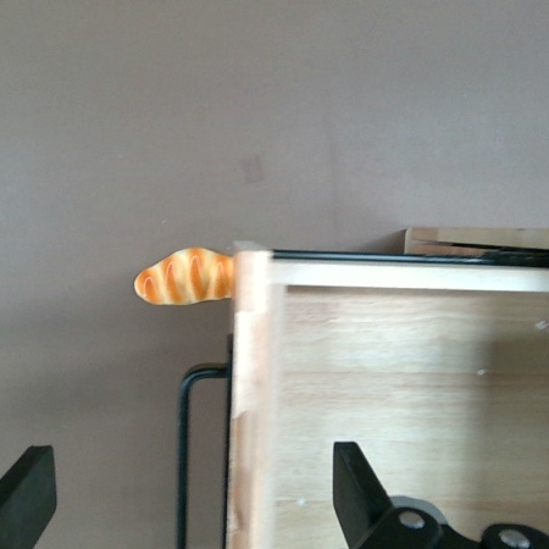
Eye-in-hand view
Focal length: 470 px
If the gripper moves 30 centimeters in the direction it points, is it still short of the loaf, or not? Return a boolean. true
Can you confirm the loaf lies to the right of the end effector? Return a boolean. false
